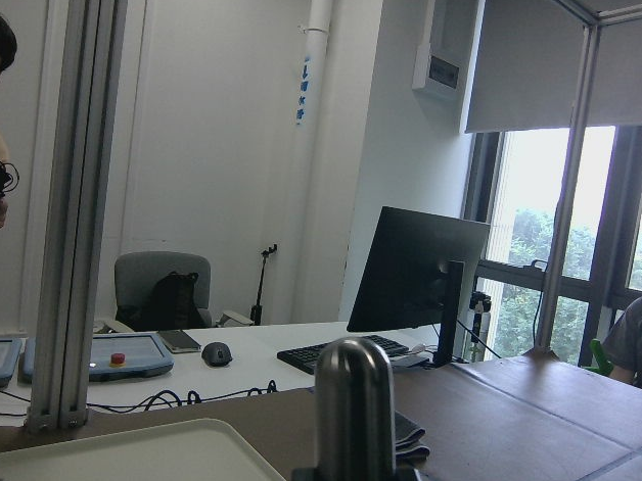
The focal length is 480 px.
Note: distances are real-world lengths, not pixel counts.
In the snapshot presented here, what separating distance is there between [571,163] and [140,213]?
2.076m

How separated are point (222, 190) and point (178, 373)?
6.013ft

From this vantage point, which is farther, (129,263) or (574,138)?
(129,263)

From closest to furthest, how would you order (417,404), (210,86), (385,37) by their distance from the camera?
(417,404) → (385,37) → (210,86)

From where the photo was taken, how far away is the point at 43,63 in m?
2.189

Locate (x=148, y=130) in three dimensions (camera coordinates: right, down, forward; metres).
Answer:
(-0.908, -0.582, 2.510)

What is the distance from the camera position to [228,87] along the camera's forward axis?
9.008ft

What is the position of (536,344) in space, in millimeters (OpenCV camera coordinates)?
(593, 288, 1308)

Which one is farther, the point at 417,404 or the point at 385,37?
the point at 385,37

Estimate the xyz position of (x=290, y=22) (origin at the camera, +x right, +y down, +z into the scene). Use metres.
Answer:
(-0.185, -1.340, 2.928)

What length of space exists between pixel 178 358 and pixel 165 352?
0.196 feet

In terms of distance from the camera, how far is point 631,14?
1178 mm

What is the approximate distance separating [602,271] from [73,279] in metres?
2.609

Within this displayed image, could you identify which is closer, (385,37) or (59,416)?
(59,416)

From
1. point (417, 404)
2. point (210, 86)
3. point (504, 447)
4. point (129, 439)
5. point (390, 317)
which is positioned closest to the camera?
point (129, 439)

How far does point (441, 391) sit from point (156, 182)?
2.080m

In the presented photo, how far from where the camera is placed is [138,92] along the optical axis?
8.041 feet

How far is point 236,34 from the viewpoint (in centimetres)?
272.8

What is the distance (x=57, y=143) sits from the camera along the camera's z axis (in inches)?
22.31

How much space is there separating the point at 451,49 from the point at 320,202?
3.913 feet

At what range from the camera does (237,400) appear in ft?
2.523

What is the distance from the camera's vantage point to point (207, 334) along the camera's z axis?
1.426 meters

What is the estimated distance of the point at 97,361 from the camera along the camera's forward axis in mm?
1044
